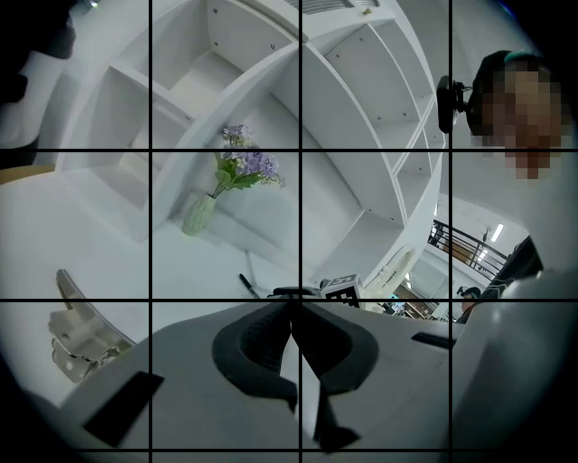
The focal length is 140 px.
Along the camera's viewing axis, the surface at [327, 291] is 22.1 centimeters out.
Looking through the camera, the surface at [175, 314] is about 15.4 centimeters away.
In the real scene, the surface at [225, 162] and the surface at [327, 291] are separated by 33.5 centimeters, point to point.
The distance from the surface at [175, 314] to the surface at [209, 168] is 40.8 centimeters.
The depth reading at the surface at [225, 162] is 26.9 centimeters.
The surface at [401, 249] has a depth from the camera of 116.7 centimeters.
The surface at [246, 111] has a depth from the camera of 30.6 centimeters.
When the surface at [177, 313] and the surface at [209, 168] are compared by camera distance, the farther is the surface at [209, 168].
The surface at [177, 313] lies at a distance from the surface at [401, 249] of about 167.7 centimeters.
